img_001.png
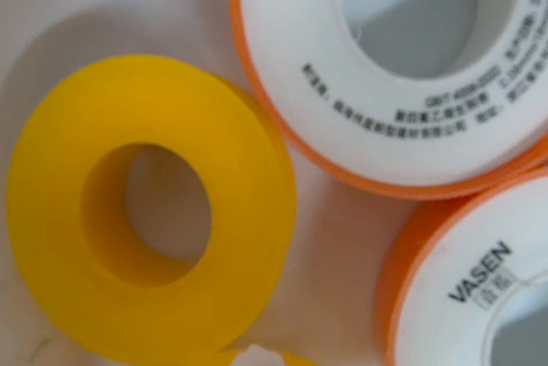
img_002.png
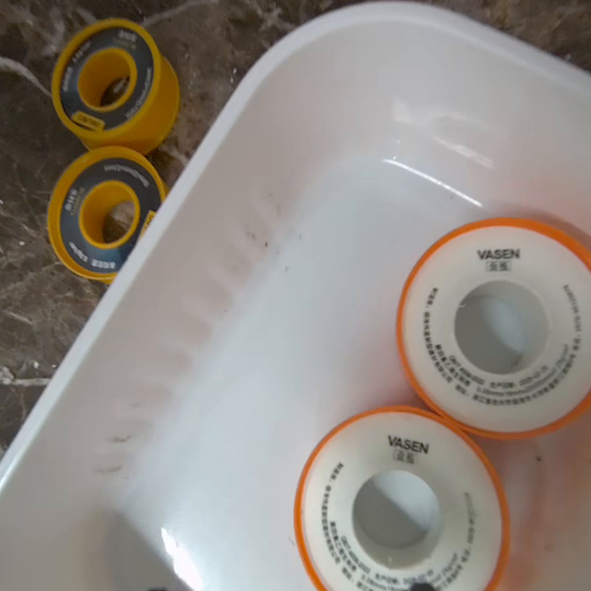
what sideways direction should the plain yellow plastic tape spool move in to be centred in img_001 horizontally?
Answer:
Right
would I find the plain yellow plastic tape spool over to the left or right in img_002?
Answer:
Left
